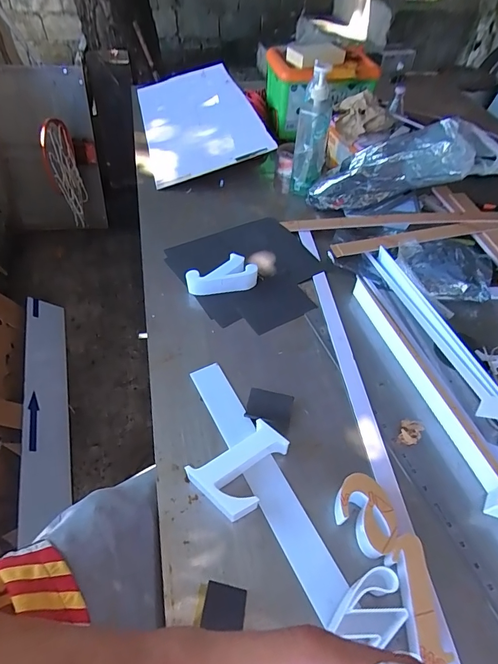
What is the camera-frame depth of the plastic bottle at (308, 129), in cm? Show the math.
Edges: (322, 63), (303, 195)
Real size parallel to the image plane ≈ 30.7 cm
Size in pixels = sqrt((322 - 303)^2 + (195 - 63)^2) = 133 px
Focal length ≈ 390 px
Depth = focal length * real size / size in pixels = 390 * 30.7 / 133 = 90.0 cm
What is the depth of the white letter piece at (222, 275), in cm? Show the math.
Edges: (185, 278), (257, 269)
Real size parallel to the image plane ≈ 14.4 cm
Size in pixels = sqrt((257 - 185)^2 + (278 - 269)^2) = 73 px
Depth = focal length * real size / size in pixels = 390 * 14.4 / 73 = 76.9 cm
